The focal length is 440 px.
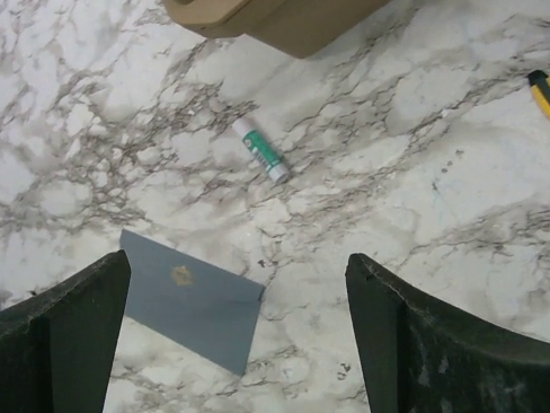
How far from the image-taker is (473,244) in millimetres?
388

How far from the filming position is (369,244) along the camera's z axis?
0.430 metres

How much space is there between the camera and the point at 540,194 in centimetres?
36.5

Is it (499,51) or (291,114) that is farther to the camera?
(291,114)

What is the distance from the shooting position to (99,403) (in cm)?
11.8

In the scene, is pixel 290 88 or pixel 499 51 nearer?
pixel 499 51

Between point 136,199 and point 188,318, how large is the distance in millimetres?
167

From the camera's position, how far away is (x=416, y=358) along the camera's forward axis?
89 mm

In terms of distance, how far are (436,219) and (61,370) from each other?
36.3cm

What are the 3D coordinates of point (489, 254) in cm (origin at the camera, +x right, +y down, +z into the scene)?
(18.3, 4.1, 38.3)

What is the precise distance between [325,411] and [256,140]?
291mm

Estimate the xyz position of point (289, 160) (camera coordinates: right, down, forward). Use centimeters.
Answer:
(1.4, -4.8, 46.7)

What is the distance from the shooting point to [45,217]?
65.4 cm

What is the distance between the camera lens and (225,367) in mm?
508

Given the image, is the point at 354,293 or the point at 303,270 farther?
the point at 303,270

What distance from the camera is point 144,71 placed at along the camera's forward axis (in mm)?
555

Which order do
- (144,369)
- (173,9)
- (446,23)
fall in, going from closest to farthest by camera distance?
(173,9), (446,23), (144,369)

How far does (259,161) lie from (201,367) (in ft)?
0.840

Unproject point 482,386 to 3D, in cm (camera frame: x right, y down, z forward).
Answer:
(3.0, 2.6, 6.5)

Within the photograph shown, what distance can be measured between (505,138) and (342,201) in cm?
15.2

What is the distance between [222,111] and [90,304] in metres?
0.413

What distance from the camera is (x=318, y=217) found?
45.3cm

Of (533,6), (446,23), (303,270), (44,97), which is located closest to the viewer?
(533,6)
